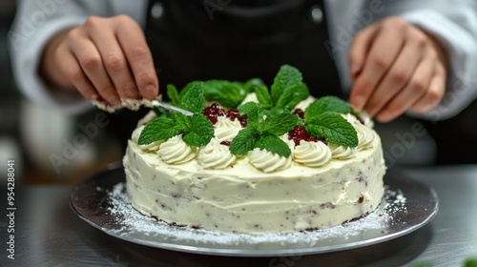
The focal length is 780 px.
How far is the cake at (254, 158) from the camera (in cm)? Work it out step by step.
Opposite edges: (126, 181), (380, 138)
Actual size ≈ 20.8 cm
Apparent size = sqrt((380 - 126)^2 + (181 - 138)^2) = 258 px
Distance from the camera = focal length * actual size / apparent size = 780 * 20.8 / 258 = 62.9 cm
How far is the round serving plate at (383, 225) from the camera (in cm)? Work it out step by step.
Opposite edges: (73, 211), (437, 213)
Actual size ≈ 28.5 cm
Apparent size = sqrt((437 - 73)^2 + (213 - 211)^2) = 364 px
Distance from the camera = focal length * actual size / apparent size = 780 * 28.5 / 364 = 61.1 cm
